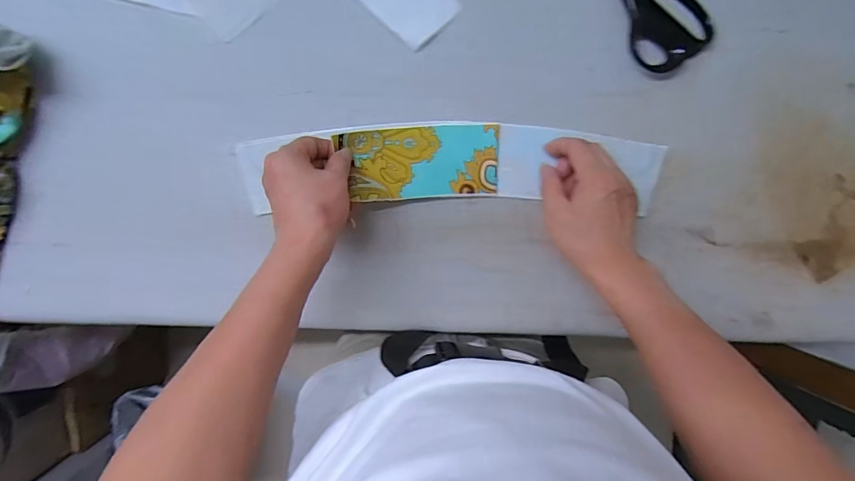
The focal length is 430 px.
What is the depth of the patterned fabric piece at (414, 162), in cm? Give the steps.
Edges: (334, 147), (499, 135)
Physical size ≈ 16.4 cm
Size in the image = √((499 - 334)² + (147 - 135)²) = 165 px
Distance = focal length · physical size / size in the image = 430 · 16.4 / 165 = 42.7 cm
